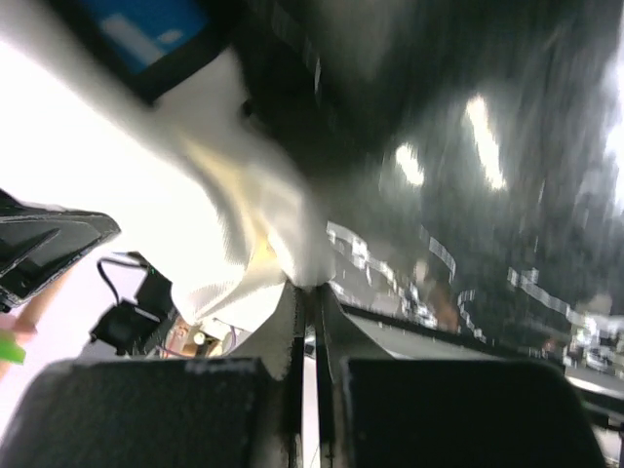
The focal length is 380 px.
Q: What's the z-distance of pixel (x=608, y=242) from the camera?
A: 10.4 cm
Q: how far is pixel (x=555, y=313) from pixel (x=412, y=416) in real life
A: 16.5 cm
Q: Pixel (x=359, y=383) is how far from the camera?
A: 4.2 cm
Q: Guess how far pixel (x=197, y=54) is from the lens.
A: 9.9 cm
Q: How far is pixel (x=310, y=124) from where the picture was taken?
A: 11.1 cm
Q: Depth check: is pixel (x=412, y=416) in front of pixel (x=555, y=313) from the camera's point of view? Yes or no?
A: Yes
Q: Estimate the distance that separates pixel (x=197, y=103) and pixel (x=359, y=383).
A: 9.8 cm
